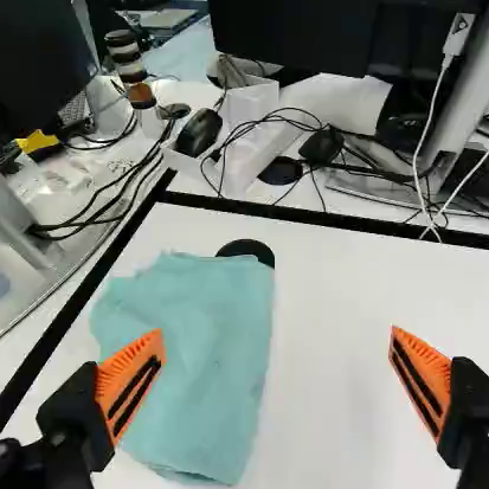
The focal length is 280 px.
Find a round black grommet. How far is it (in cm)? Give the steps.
Pixel: (248, 251)
Edge pixels: (224, 245), (273, 256)
Span in pixels = sqrt((273 - 224)^2 + (256 - 245)^2) = 50 px
Actual span: about 7.5 cm
Distance from the camera = focal length * actual span / span in pixels = 280 * 7.5 / 50 = 42.0 cm
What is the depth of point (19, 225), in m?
0.376
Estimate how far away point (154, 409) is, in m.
0.275
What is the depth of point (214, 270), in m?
0.369
